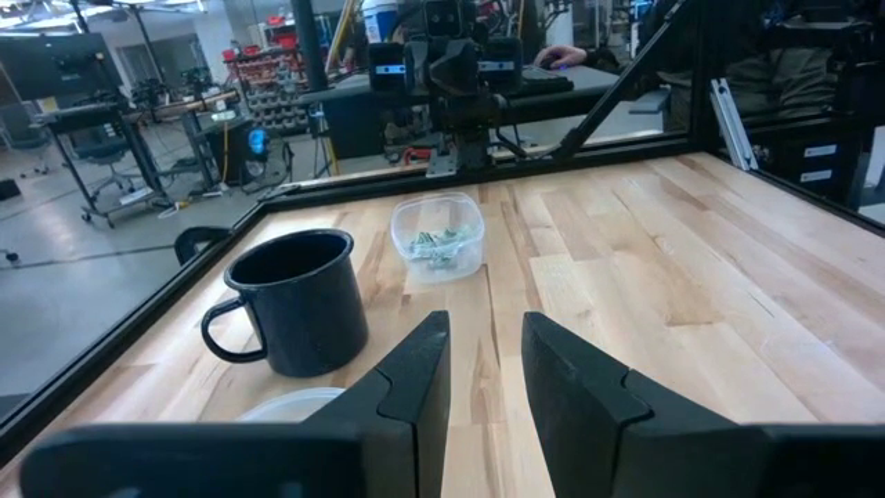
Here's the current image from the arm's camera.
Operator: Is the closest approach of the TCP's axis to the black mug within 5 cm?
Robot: no
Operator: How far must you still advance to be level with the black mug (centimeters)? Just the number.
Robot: 15.0
